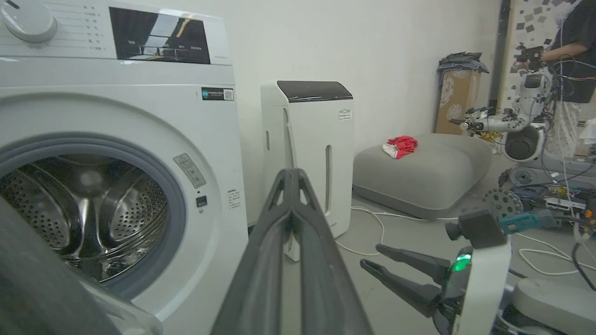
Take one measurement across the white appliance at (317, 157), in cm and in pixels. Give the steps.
Physical size ≈ 39.1 cm
Endpoints: (264, 159), (353, 157)
Apparent size = √((353 − 264)² + (159 − 157)²) = 89 px
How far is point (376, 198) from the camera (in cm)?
140.9
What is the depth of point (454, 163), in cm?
119.6
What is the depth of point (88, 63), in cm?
32.7
